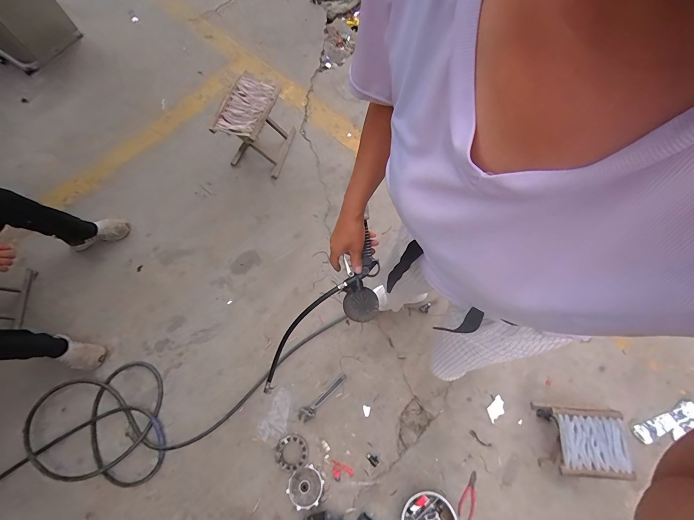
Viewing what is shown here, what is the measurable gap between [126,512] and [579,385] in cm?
174.7

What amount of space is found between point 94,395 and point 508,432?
1590 mm

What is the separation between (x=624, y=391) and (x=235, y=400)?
1.520 m

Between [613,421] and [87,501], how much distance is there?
184.5 cm

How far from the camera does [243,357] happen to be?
4.267 feet

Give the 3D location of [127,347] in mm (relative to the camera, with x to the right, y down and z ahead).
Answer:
(-882, 353, 1272)

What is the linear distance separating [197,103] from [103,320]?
1.178 metres

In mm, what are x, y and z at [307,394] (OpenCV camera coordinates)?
(-158, 537, 1261)

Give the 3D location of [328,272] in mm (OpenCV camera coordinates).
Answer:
(-82, 56, 1427)

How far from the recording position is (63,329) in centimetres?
122.2

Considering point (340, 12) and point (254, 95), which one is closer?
point (254, 95)

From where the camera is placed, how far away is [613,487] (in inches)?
42.98

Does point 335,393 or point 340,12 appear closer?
point 335,393

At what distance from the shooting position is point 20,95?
5.235ft

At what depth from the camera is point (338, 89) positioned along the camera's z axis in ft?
5.890

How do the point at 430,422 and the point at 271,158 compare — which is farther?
the point at 271,158

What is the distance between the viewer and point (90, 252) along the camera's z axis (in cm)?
135.2

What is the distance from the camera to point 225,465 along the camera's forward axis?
1163 millimetres

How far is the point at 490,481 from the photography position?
3.807 ft

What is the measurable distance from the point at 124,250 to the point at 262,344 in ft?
2.419

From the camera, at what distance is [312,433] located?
121.0 centimetres
